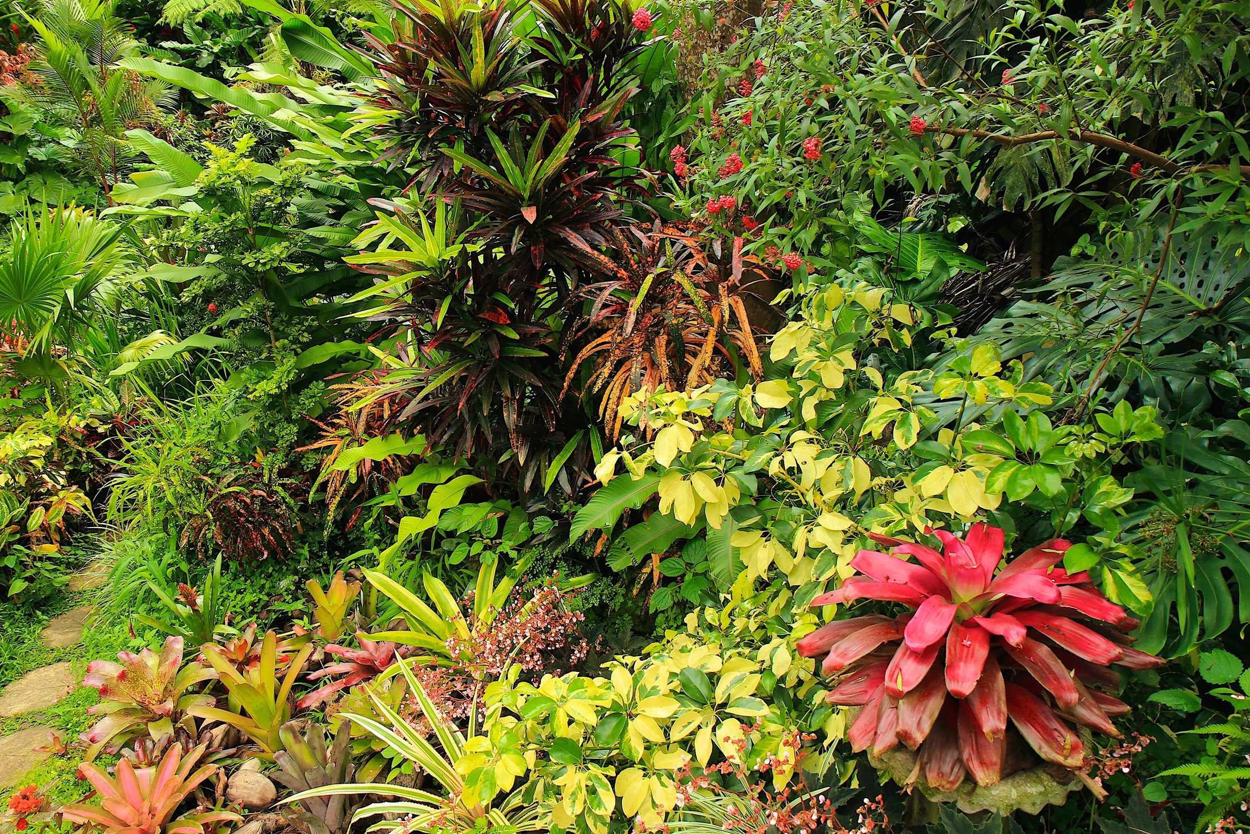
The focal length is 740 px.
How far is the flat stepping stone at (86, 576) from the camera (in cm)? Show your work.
Endpoints: (69, 591), (110, 566)
Actual size ≈ 24.6 cm
Apparent size = sqrt((110 - 69)^2 + (591 - 566)^2) = 48 px
Distance = focal length * actual size / apparent size = 740 * 24.6 / 48 = 379.2 cm
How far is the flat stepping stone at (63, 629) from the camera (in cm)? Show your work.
Endpoints: (40, 633), (91, 612)
Actual size ≈ 25.6 cm
Apparent size = sqrt((91 - 40)^2 + (633 - 612)^2) = 55 px
Distance = focal length * actual size / apparent size = 740 * 25.6 / 55 = 344.4 cm
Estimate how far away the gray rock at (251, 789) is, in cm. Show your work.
Endpoints: (226, 789), (276, 789)
Actual size ≈ 14.9 cm
Apparent size = 276 - 226 = 50 px
Distance = focal length * actual size / apparent size = 740 * 14.9 / 50 = 220.5 cm
